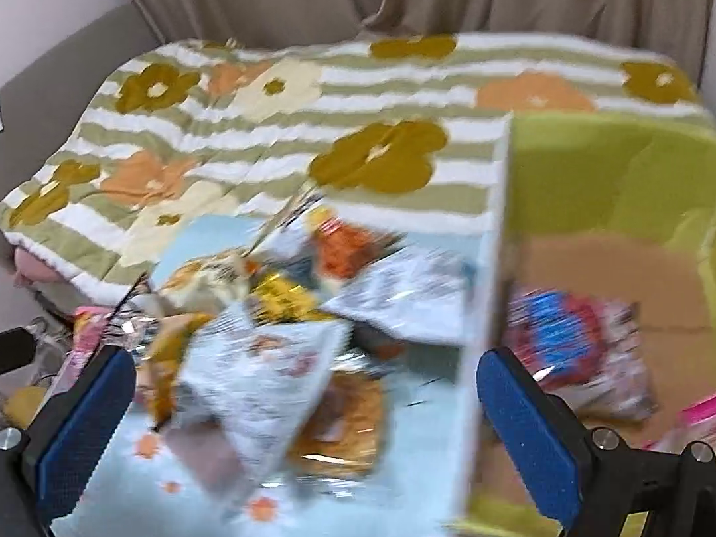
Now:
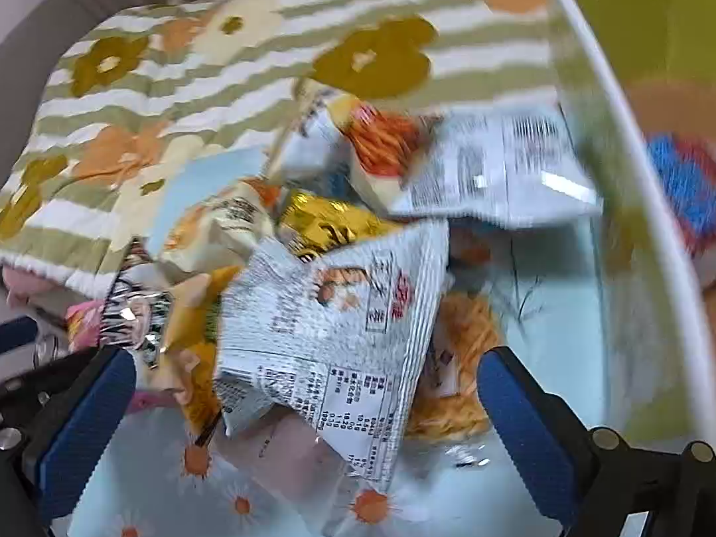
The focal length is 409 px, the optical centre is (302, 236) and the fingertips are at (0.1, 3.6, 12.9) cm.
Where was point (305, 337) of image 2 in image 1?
[235, 373]
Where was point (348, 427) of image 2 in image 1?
[246, 436]
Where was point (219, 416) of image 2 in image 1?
[172, 413]
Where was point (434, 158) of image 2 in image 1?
[370, 273]
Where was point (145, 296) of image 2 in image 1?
[143, 318]
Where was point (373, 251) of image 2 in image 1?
[295, 330]
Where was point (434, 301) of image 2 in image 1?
[324, 373]
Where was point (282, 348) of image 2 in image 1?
[219, 376]
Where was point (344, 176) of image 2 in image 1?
[308, 267]
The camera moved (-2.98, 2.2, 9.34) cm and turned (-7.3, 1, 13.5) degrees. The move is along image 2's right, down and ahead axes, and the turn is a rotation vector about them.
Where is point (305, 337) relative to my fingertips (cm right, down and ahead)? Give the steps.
In image 1: (235, 373)
Lens distortion: small
With the camera's turn undone = (235, 373) rotated by (7.3, -1, -13.5) degrees = (257, 330)
Shift in x = 257 - 305 = -48 px
Pixels from centre = 257 - 302 = -45 px
Depth = (focal length · move right - pixels from centre · move ahead) / shift = (409 · (-2.98) - (-45) · 9.34) / (-48) = (-1218.82 - (-420.3)) / (-48) = -798.52 / (-48) = 16.6 cm
Right of the camera = (x - centre x) · depth / focal length = (305 - 302) · 16.6 / 409 = 0.1 cm
Down from the camera = (y - centre y) · depth / focal length = (337 - 236) · 16.6 / 409 = 4.1 cm
Offset = (right, down, depth) - fingertips = (0.1, 4.1, 16.6) - (0.1, 3.6, 12.9) = (0.0, 0.5, 3.7) cm
Would closing now pinch that exact spot? no
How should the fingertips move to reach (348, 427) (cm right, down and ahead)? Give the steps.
In image 1: (246, 436)
Lens distortion: too large to triangulate
Depth by eye ≈ 14.7 cm
Right of the camera ≈ 1.8 cm
Down from the camera ≈ 7.5 cm
Offset = (right, down, depth) - fingertips = (1.8, 7.5, 14.7) - (0.1, 3.6, 12.9) = (1.7, 3.9, 1.8) cm
Would closing now pinch that exact spot? no
